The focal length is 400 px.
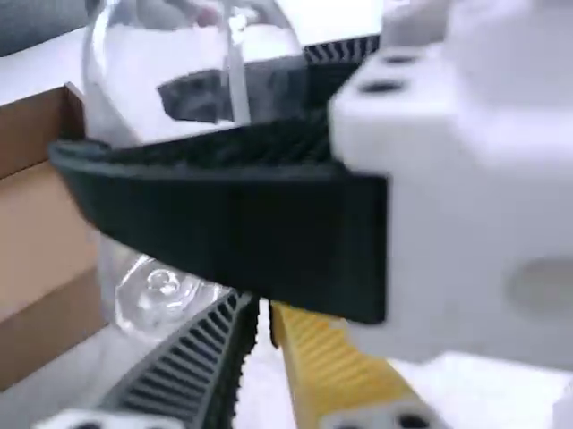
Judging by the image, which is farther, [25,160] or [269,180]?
[25,160]

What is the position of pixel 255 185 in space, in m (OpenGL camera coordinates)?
(-0.004, 0.004, -0.053)

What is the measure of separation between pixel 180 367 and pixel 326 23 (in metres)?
0.415

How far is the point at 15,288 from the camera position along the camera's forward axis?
8.75 inches

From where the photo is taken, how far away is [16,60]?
376mm

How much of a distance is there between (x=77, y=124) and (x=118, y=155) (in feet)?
0.848

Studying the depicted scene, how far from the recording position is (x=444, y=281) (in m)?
0.051

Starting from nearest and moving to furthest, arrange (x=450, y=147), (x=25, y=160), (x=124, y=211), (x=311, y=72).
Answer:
(x=450, y=147)
(x=124, y=211)
(x=311, y=72)
(x=25, y=160)

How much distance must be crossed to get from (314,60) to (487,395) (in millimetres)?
180

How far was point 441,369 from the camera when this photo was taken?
200mm

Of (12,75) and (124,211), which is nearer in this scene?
(124,211)

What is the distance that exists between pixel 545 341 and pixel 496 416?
168 mm

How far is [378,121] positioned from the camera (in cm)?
4.5

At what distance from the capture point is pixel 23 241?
243mm

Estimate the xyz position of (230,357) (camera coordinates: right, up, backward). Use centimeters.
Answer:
(-1.3, -3.4, -9.6)

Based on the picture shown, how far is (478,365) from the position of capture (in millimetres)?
201

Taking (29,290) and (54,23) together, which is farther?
(54,23)

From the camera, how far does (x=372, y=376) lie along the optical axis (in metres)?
0.083

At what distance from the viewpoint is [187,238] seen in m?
0.062

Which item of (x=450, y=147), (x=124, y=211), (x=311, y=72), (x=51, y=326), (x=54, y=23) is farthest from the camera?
(x=54, y=23)

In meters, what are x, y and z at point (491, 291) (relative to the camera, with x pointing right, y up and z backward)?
(0.025, -0.009, -0.050)

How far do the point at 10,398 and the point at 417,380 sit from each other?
7.60 inches

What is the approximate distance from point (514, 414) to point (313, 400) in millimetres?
157
